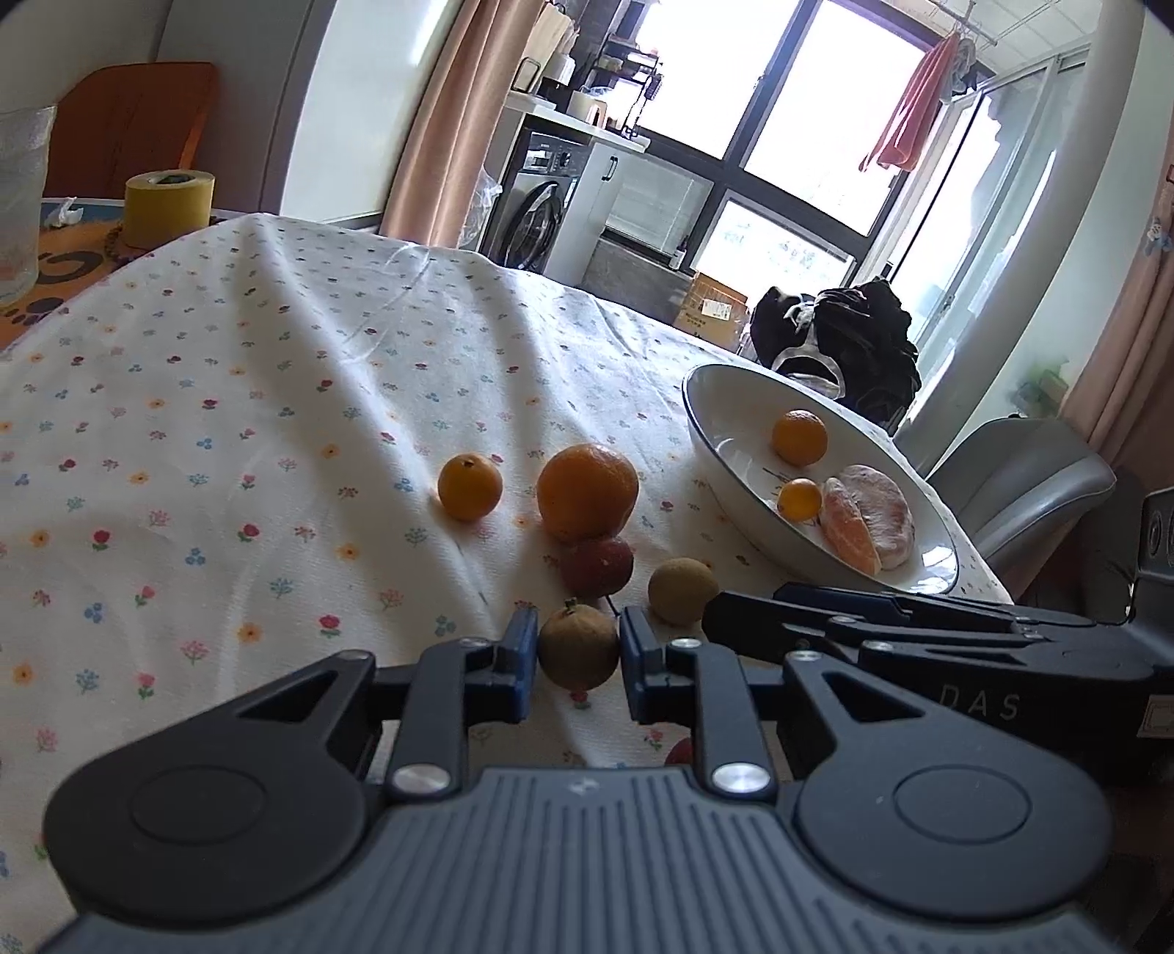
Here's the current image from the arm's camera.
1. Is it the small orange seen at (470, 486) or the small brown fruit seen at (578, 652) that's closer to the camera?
the small brown fruit
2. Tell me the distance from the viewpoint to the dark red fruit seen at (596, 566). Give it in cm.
18.9 cm
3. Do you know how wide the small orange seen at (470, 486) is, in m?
0.025 m
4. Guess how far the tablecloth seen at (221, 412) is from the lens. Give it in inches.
7.7 in
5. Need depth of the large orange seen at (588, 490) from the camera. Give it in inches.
7.9 in
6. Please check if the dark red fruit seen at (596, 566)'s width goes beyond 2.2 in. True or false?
false
